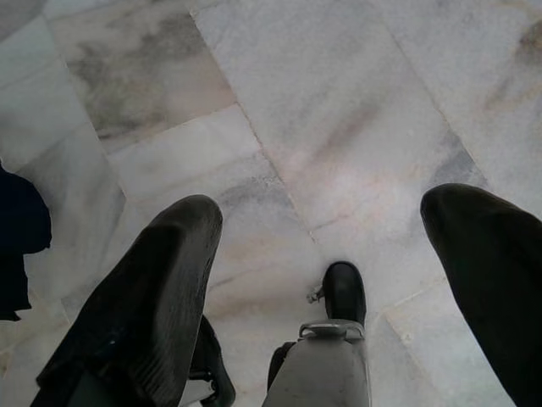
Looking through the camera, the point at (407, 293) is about 60.8 cm away.
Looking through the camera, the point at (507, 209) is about 7.4 cm away.
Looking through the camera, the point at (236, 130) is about 67.0 cm away.
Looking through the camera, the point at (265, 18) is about 68.3 cm away.
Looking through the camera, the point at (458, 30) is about 62.4 cm away.
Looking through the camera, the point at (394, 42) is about 64.0 cm away.
